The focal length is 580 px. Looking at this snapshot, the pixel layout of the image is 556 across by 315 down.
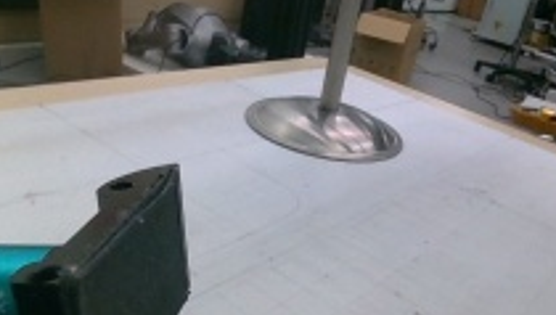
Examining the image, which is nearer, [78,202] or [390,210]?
[78,202]

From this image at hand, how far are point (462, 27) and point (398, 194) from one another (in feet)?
14.472

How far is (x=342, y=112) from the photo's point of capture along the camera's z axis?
55.7 centimetres

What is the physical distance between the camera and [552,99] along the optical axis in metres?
2.949

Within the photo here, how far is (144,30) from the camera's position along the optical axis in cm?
272.1

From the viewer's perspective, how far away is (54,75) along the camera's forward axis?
7.558ft

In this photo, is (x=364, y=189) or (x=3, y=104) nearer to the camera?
(x=364, y=189)

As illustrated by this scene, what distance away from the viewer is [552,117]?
2.635 meters

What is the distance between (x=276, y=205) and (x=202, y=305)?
0.387ft

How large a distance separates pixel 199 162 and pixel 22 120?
13.6cm

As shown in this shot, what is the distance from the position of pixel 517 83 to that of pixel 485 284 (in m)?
3.382

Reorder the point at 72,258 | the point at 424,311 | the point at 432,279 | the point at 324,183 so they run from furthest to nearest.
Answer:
the point at 324,183, the point at 432,279, the point at 424,311, the point at 72,258

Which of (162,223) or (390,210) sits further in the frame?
(390,210)

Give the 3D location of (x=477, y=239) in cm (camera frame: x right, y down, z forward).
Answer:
(14.1, 5.8, 39.0)

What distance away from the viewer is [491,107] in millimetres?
2969

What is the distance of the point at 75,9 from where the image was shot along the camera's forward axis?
87.07 inches

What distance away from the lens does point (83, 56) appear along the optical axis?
7.559 feet

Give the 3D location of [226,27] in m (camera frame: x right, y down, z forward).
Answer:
(-0.227, -0.594, 2.698)

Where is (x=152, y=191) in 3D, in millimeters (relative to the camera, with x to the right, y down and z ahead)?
(-18, 5, 89)

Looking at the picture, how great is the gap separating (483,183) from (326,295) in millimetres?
241

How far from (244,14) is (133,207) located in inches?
135.06

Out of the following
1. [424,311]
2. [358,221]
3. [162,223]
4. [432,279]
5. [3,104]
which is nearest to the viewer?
[162,223]

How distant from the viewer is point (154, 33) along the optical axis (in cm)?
267.6
